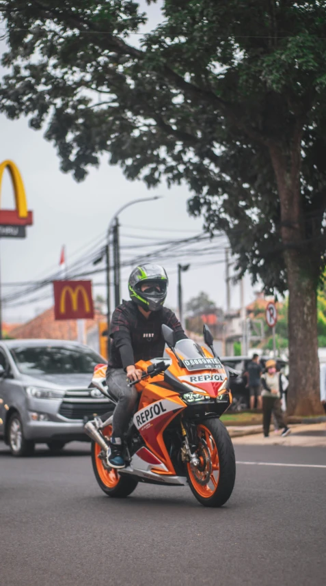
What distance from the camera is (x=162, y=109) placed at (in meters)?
21.5

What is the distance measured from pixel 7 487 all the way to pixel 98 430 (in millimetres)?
1729

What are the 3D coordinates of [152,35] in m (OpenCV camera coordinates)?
(-0.21, -4.83, 17.09)

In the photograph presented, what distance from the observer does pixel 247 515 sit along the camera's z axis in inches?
268

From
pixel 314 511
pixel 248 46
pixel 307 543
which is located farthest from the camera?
pixel 248 46

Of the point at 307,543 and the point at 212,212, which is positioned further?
the point at 212,212

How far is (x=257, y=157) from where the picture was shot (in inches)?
829

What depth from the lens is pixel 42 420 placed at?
1373 centimetres

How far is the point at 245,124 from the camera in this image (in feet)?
63.6

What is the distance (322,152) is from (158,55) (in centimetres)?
525

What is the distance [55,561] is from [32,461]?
25.7 ft

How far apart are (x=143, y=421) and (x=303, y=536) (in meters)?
2.04

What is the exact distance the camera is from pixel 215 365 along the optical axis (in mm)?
7141

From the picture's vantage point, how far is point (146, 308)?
25.5ft

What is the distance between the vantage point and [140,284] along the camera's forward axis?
7.77m

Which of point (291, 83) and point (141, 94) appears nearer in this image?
point (291, 83)

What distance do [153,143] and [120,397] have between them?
16.0m

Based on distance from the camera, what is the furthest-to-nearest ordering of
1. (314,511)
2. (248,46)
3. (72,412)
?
(248,46)
(72,412)
(314,511)

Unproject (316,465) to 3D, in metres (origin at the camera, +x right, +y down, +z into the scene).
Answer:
(1.84, 2.06, 10.86)

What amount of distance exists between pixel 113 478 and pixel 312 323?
12.5 meters

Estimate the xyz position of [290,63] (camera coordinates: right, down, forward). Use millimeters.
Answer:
(2183, -3944, 15625)

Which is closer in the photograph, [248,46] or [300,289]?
[248,46]

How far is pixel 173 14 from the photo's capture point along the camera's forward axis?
1659 centimetres
